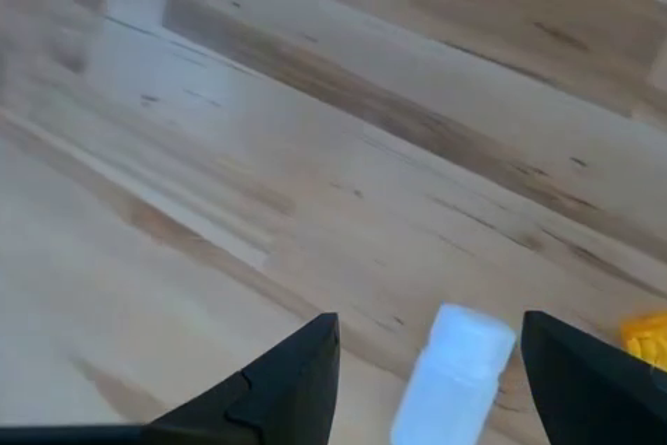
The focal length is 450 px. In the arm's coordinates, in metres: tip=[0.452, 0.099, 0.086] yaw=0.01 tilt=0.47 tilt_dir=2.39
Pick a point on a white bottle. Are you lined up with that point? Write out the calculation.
White bottle: pixel (462, 361)
Where the gripper would land: (493, 288)
Error right in the picture ≈ -0.009 m
Error up in the picture ≈ -0.028 m
Picture right, in the arm's axes = (cos(yaw), sin(yaw)) = (cos(0.01), sin(0.01)) = (1.000, 0.010)
Picture up, in the arm's axes = (-sin(yaw), cos(yaw)) = (-0.010, 1.000)
Move = error right × picture right + error up × picture up = -0.009 × (1.000, 0.010) + (-0.028) × (-0.010, 1.000) = (-0.009, -0.028) m
Target = tip + move = (0.452, 0.099) + (-0.009, -0.028) = (0.443, 0.071) m
Length of the move = √((-0.009)² + (-0.028)²) = 0.029 m
Lined up (within 0.02 m)? 0.029 ≥ 0.02, so no
